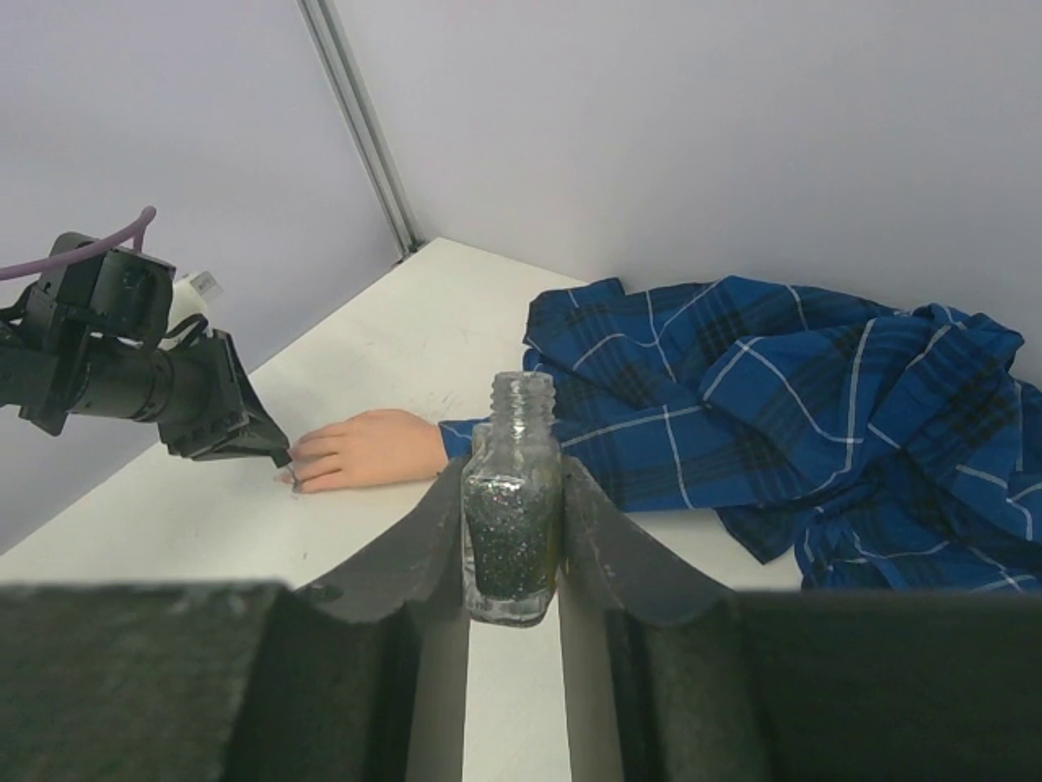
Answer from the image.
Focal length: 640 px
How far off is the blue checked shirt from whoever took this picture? 41.6 cm
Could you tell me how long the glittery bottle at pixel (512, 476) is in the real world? 4.6 cm
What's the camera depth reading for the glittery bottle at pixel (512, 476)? 10.9 cm
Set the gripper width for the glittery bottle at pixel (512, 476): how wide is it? 1.7 cm
